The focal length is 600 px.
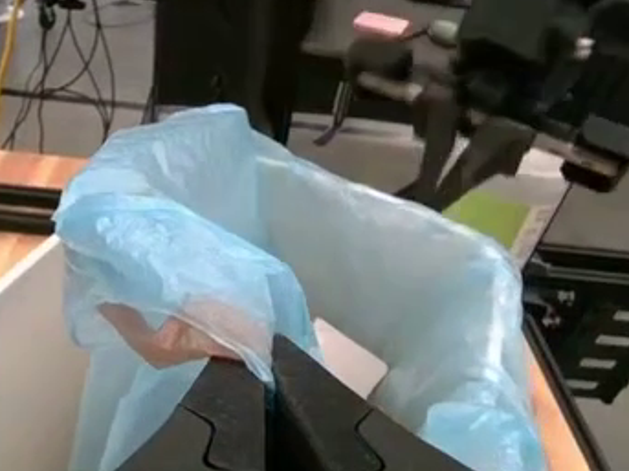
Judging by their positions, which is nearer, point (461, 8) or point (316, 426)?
point (316, 426)

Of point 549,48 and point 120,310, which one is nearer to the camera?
point 120,310

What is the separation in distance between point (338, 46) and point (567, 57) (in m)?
0.591

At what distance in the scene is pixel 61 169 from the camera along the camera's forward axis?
2.553 ft

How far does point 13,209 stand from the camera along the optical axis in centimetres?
67.3

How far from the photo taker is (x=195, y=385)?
0.079m

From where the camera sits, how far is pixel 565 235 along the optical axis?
237.2 cm

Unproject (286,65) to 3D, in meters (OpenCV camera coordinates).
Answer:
(-0.046, -0.262, 0.934)

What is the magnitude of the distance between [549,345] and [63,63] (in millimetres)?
2603

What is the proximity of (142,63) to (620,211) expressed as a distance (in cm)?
220.7

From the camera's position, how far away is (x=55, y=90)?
8.398 feet

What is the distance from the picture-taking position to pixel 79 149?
2.243 meters

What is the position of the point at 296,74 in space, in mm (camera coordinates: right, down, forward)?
(-33, -252, 951)

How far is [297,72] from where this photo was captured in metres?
0.956

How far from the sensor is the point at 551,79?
0.381 metres

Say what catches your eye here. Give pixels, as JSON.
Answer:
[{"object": "crumpled peak", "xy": [169, 164]}]

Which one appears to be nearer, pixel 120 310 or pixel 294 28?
pixel 120 310

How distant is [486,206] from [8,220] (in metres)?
0.522
